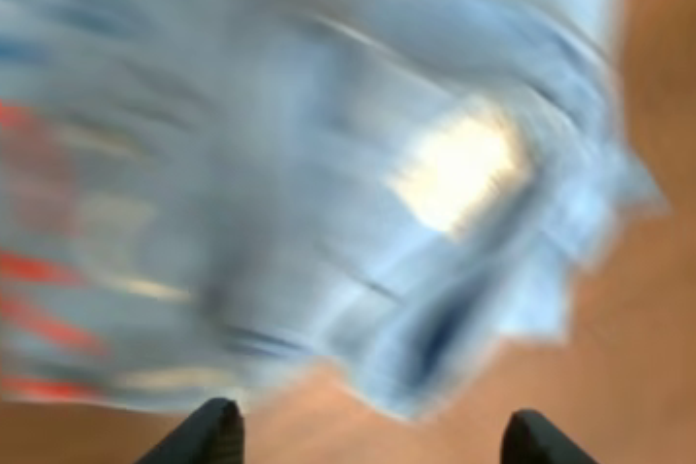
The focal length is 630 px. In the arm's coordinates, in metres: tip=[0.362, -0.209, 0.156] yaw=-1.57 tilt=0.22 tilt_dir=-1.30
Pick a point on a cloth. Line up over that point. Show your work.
Cloth: pixel (269, 109)
Spot straight below the gripper: (284, 136)
Error right in the picture: about -0.005 m
Error up in the picture: about 0.010 m
Picture right, in the arm's axes = (cos(yaw), sin(yaw)) = (cos(-1.57), sin(-1.57)) = (0.001, -1.000)
Picture up, in the arm's axes = (-sin(yaw), cos(yaw)) = (1.000, 0.001)
Move = error right * picture right + error up * picture up = -0.005 * (0.001, -1.000) + 0.010 * (1.000, 0.001) = (0.010, 0.005) m
New position = tip + move = (0.362, -0.209) + (0.010, 0.005) = (0.372, -0.204) m
Length of the move = sqrt(0.010^2 + 0.005^2) = 0.011 m
Already lined up (within 0.02 m)? 0.011 < 0.02, so yes
